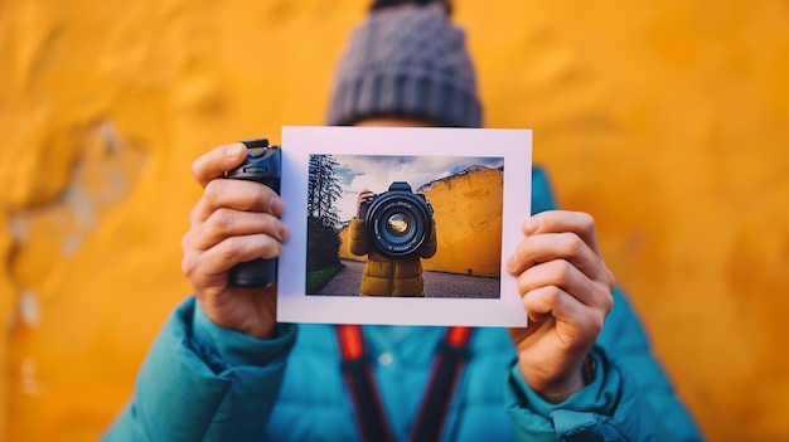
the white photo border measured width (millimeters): 155
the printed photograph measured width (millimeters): 120
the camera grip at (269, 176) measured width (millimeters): 35
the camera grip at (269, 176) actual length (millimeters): 91
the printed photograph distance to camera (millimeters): 648
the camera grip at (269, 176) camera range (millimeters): 633
